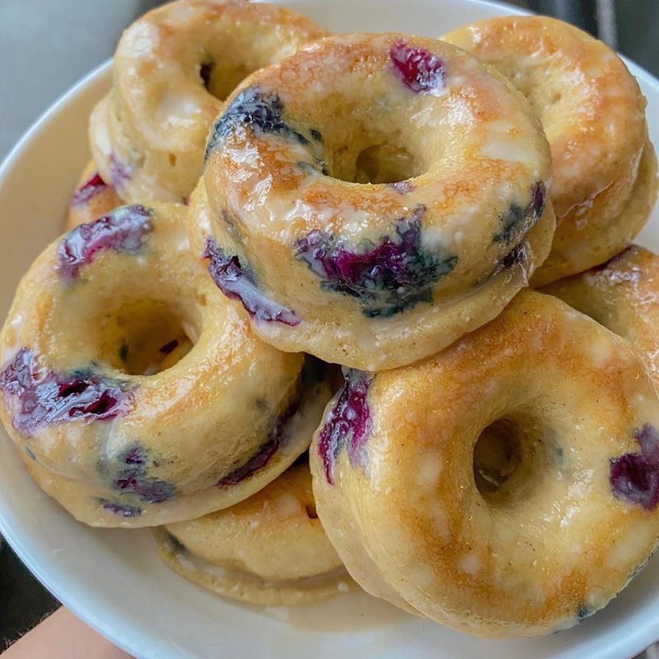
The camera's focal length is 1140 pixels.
Need the burst blueberry @ 379,266's length. [m] A rough figure will do. Just the number.

0.03

The donut @ 378,197: how wide? [m] A rough figure will do. Just the number.

0.07

Estimate depth: the burst blueberry @ 379,266. [m] A rough figure will do. Just the number.

0.23

